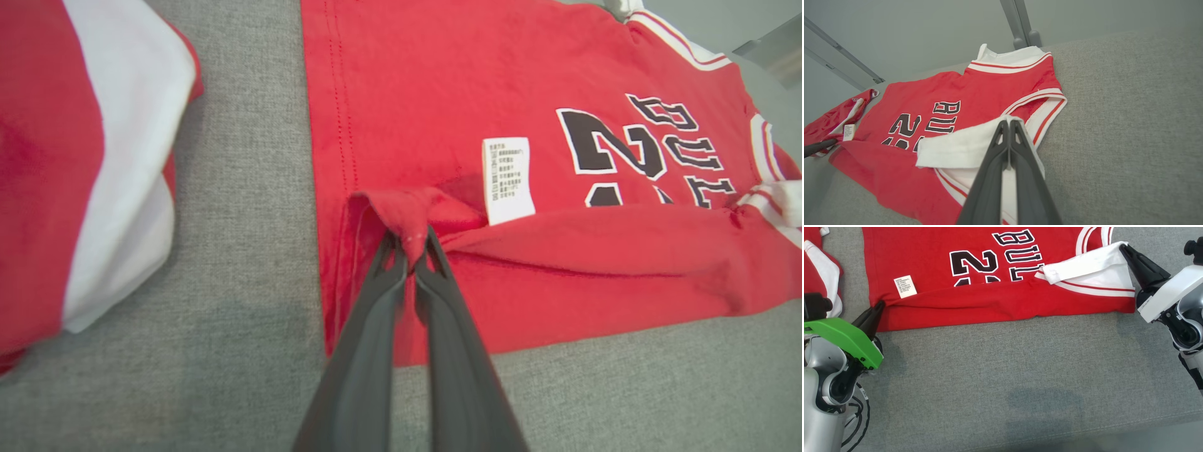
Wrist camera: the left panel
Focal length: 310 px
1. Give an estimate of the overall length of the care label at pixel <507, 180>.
33mm end to end.
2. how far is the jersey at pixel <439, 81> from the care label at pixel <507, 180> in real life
I get 72mm.
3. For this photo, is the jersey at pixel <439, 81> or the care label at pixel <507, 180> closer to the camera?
The care label, I think.
